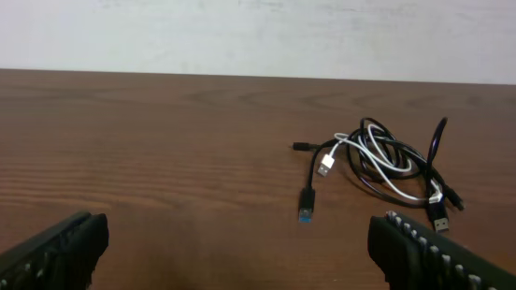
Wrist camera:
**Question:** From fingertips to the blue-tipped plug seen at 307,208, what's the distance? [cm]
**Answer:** That's about 24.3 cm.

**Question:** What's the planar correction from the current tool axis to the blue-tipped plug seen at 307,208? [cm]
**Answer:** Move 7.0 cm right and 15.0 cm down.

